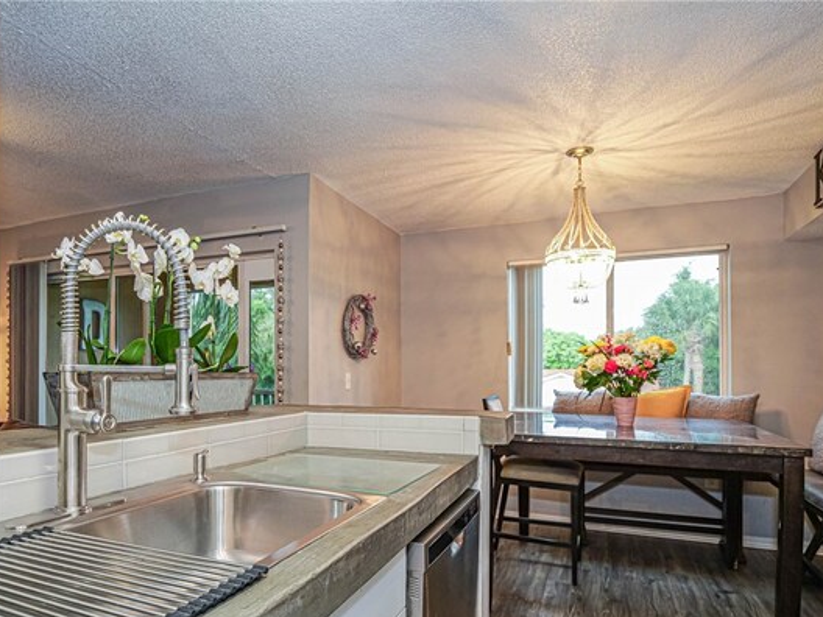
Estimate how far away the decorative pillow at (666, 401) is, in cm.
371.9
